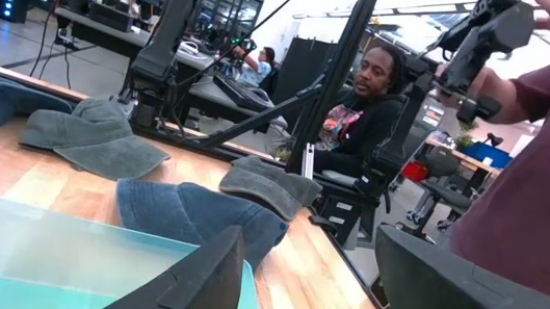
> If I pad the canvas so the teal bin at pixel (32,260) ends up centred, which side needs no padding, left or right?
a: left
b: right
b
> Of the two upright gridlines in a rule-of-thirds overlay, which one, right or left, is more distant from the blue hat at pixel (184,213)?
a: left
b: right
b
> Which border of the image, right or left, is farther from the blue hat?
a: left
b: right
b
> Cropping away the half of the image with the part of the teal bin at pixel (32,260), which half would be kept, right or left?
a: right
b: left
a
